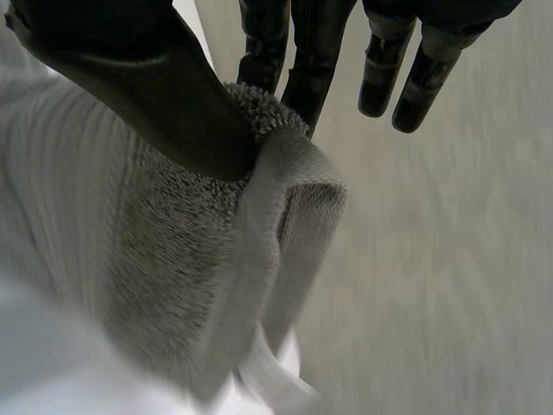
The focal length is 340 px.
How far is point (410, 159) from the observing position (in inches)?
21.40

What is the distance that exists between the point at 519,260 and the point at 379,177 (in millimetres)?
230

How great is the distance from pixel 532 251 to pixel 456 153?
17.2cm

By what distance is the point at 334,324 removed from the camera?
579mm

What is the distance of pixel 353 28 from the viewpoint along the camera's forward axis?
59.0 centimetres

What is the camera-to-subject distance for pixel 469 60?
0.516 m

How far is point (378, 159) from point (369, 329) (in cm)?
28.1

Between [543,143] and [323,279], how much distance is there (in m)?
0.382

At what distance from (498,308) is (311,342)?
295 millimetres

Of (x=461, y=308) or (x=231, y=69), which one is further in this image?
(x=231, y=69)

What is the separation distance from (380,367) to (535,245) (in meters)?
0.292

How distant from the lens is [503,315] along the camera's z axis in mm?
484

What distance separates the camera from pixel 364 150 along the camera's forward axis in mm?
574

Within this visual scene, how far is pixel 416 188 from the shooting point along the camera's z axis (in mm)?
539

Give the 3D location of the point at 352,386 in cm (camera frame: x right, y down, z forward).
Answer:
(13.1, 30.3, 56.2)

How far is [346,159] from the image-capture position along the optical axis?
58.5cm

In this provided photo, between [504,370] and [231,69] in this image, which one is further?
[231,69]

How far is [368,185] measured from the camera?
568mm

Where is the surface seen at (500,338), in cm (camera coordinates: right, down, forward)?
(32.6, 19.2, 48.4)

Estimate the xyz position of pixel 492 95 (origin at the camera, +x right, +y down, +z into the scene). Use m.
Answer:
(0.325, -0.163, 0.502)

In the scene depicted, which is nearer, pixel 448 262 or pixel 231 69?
pixel 448 262
